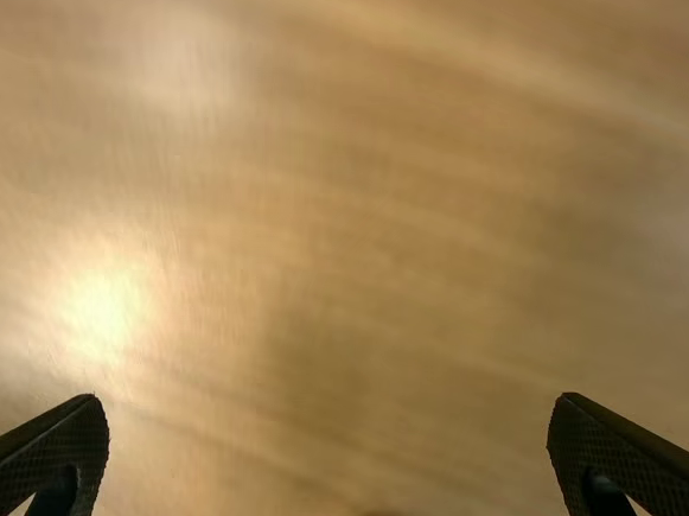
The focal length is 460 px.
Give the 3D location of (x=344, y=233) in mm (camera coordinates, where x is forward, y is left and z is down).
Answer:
(152, 0, -8)

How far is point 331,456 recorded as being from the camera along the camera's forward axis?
15.1 cm

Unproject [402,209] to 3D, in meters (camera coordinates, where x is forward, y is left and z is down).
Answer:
(0.153, -0.019, -0.016)

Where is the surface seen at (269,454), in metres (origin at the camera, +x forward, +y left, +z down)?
(0.150, 0.025, 0.064)

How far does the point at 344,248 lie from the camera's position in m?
0.152

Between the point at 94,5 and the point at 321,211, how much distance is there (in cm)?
10.4

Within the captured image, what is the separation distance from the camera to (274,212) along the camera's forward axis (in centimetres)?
15.1

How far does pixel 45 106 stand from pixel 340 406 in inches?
5.52

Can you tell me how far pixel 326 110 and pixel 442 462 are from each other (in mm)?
122

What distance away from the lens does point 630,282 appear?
6.19 inches

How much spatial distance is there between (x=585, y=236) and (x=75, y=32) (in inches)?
7.26

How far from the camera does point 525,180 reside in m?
0.156

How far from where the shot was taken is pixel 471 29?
15.5 centimetres

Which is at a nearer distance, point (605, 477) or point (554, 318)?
point (605, 477)

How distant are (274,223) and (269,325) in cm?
3.4

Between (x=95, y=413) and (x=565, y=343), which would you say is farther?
(x=565, y=343)

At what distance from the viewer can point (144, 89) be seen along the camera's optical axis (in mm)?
149

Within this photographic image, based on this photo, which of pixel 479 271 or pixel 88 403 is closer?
pixel 88 403

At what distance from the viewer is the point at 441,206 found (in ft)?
0.506

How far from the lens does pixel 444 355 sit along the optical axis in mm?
153

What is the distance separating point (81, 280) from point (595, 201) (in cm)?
17.3
